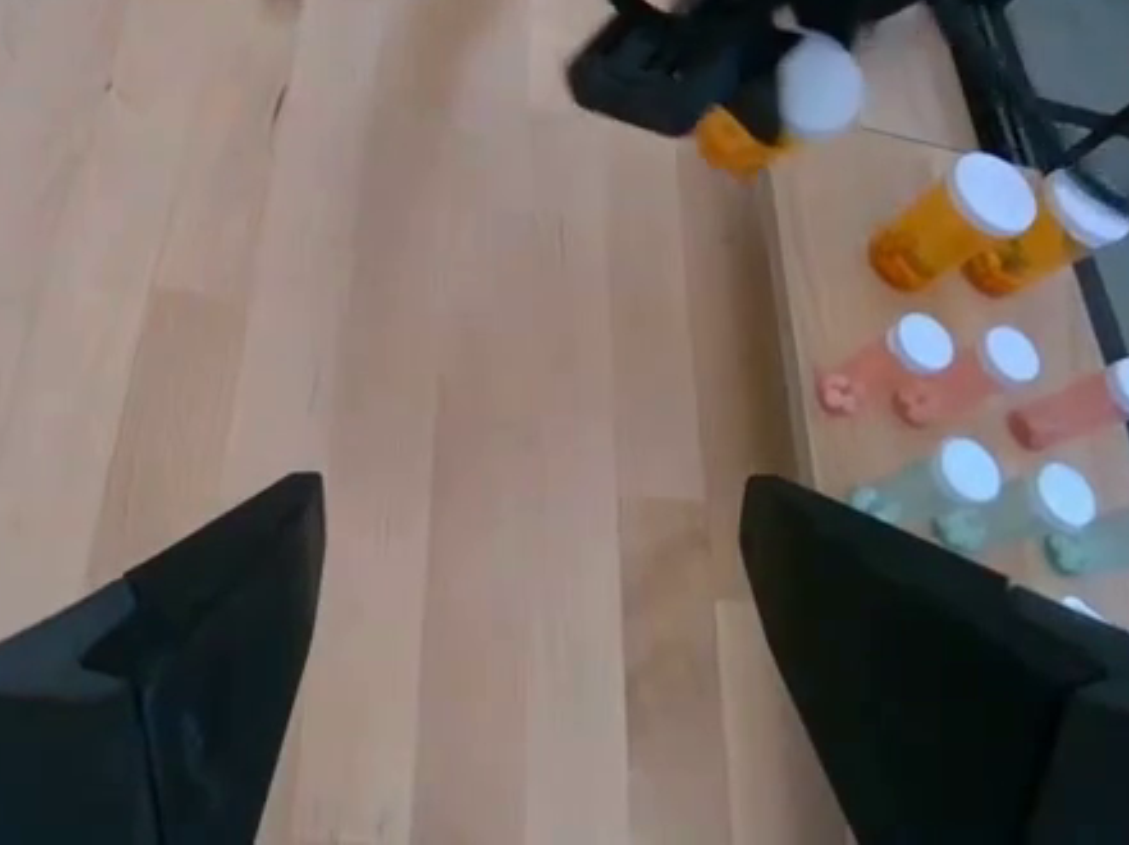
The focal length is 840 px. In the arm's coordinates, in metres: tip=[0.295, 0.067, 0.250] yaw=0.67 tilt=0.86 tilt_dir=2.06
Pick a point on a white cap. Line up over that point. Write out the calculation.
White cap: at (994, 195)
Where the gripper would land: (332, 727)
Offset right in the picture ≈ 0.288 m
Offset up in the picture ≈ 0.233 m
Picture right, in the arm's axes = (cos(yaw), sin(yaw)) = (cos(0.67), sin(0.67)) = (0.784, 0.621)
Picture up, in the arm's axes = (-sin(yaw), cos(yaw)) = (-0.621, 0.784)
Move = offset right × picture right + offset up × picture up = 0.288 × (0.784, 0.621) + 0.233 × (-0.621, 0.784) = (0.081, 0.362) m
Goal = tip + move = (0.295, 0.067) + (0.081, 0.362) = (0.376, 0.429) m
Length of the move = √(0.081² + 0.362²) = 0.371 m
Lined up already (within 0.02 m)? 0.371 ≥ 0.02, so no
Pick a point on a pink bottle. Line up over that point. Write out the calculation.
Pink bottle: at (1120, 395)
Where the gripper would land: (332, 727)
Offset right in the picture ≈ 0.336 m
Offset up in the picture ≈ 0.139 m
Picture right, in the arm's axes = (cos(yaw), sin(yaw)) = (cos(0.67), sin(0.67)) = (0.784, 0.621)
Picture up, in the arm's axes = (-sin(yaw), cos(yaw)) = (-0.621, 0.784)
Move = offset right × picture right + offset up × picture up = 0.336 × (0.784, 0.621) + 0.139 × (-0.621, 0.784) = (0.177, 0.318) m
Goal = tip + move = (0.295, 0.067) + (0.177, 0.318) = (0.472, 0.385) m
Length of the move = √(0.177² + 0.318²) = 0.364 m
Lined up already (within 0.02 m)? 0.364 ≥ 0.02, so no
